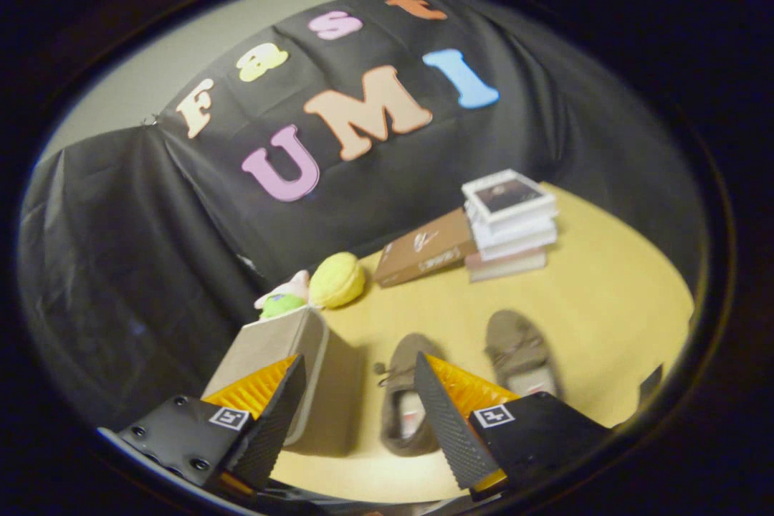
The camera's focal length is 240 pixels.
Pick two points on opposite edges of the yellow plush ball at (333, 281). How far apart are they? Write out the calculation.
Physical size ≈ 16.2 cm
Endpoints: (309, 294), (361, 268)
Size in pixels = sqrt((361 - 309)^2 + (294 - 268)^2) = 58 px
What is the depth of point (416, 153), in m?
0.706
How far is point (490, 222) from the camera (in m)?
0.411
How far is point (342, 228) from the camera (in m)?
0.939
